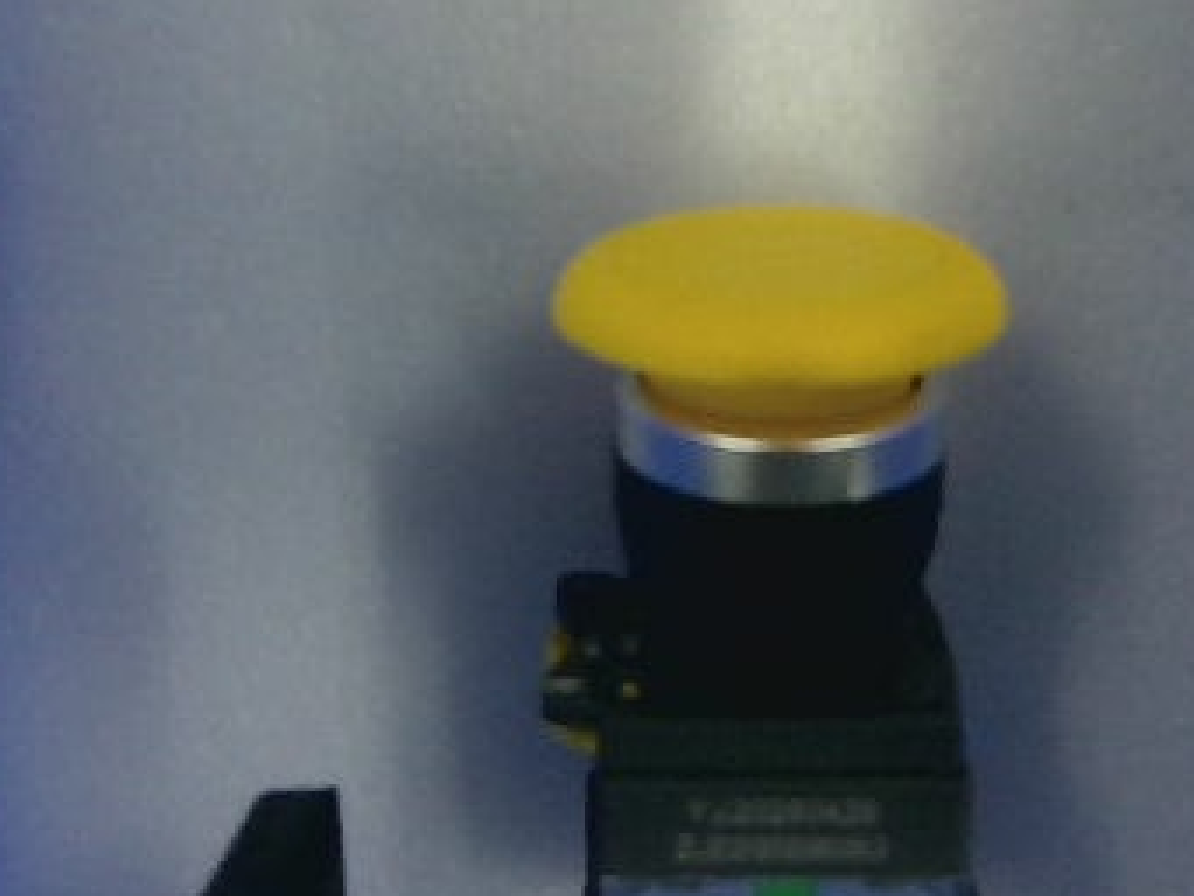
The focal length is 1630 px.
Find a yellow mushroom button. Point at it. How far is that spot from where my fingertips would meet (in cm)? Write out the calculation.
Where the fingertips would meet: pixel (806, 827), depth ≈ 16.0 cm
Yellow mushroom button: pixel (754, 313), depth ≈ 14.3 cm
Ahead = object depth - fingertip depth = 14.3 - 16.0 = -1.7 cm
Right of the fingertips ≈ -0.6 cm
Down from the fingertips ≈ -5.1 cm
Distance = √(ahead² + right² + down²) = √((-1.7)² + (-0.6)² + (-5.1)²) = 5.4 cm
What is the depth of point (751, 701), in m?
0.142
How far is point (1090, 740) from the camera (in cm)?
17.7
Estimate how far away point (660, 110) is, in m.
0.163
